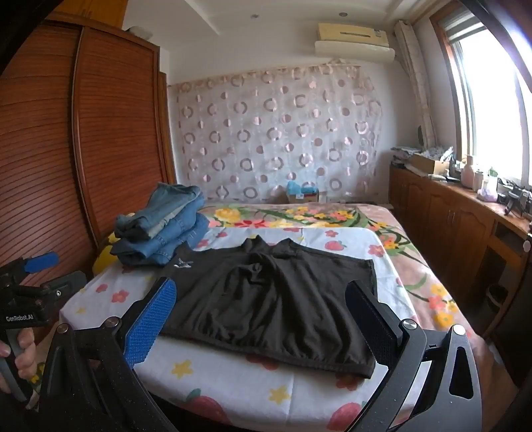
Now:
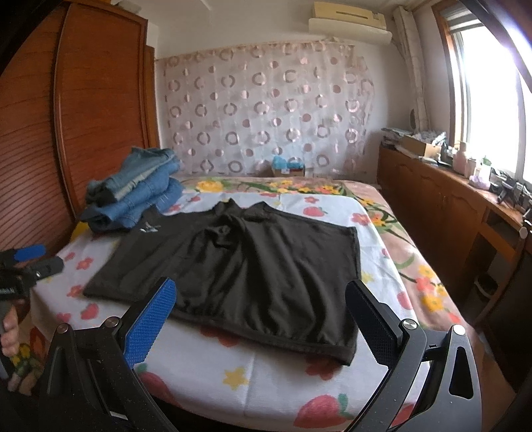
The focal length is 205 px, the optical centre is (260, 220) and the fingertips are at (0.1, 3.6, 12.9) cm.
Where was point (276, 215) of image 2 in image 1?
[301, 252]
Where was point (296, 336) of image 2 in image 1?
[327, 358]
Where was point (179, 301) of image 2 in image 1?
[223, 334]
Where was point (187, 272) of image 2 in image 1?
[227, 309]
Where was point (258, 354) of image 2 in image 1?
[296, 374]
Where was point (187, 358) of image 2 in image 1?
[236, 382]
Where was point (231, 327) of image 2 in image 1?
[272, 354]
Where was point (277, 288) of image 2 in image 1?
[309, 320]
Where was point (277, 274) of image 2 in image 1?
[308, 307]
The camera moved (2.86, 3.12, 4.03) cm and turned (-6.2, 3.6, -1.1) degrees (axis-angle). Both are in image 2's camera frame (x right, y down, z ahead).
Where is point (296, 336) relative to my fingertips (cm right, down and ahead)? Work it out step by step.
Same point in image 1: (327, 358)
Lens distortion: too large to triangulate
Depth ≈ 17.3 cm
Right of the camera ≈ 3.4 cm
Down from the camera ≈ 11.2 cm
From the fingertips = (right, down, depth) − fingertips = (3.4, 11.2, 17.3) − (0.1, 3.6, 12.9) = (3.3, 7.6, 4.4) cm
Is that point where the fingertips would close? no
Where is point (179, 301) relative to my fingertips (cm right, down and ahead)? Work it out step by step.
Same point in image 1: (223, 334)
Lens distortion: too large to triangulate
Depth ≈ 21.6 cm
Right of the camera ≈ -9.7 cm
Down from the camera ≈ 9.6 cm
From the fingertips = (right, down, depth) − fingertips = (-9.7, 9.6, 21.6) − (0.1, 3.6, 12.9) = (-9.8, 6.0, 8.7) cm
Is that point where the fingertips would close? no
